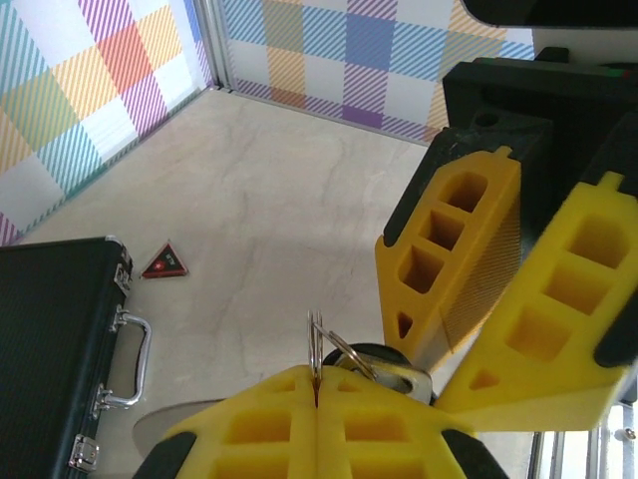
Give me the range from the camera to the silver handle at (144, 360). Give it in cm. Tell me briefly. Measured from the camera, the silver handle at (144, 360) is 44.3 cm away.
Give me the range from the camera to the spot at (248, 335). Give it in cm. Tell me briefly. Measured from the camera, the spot at (248, 335) is 47.0 cm away.
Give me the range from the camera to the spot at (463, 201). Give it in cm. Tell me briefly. Measured from the camera, the spot at (463, 201) is 10.8 cm away.
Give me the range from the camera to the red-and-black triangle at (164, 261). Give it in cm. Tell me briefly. Measured from the camera, the red-and-black triangle at (164, 261) is 53.3 cm away.
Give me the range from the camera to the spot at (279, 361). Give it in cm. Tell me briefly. Measured from the camera, the spot at (279, 361) is 44.8 cm away.
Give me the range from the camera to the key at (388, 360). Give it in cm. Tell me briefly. Measured from the camera, the key at (388, 360) is 9.2 cm away.
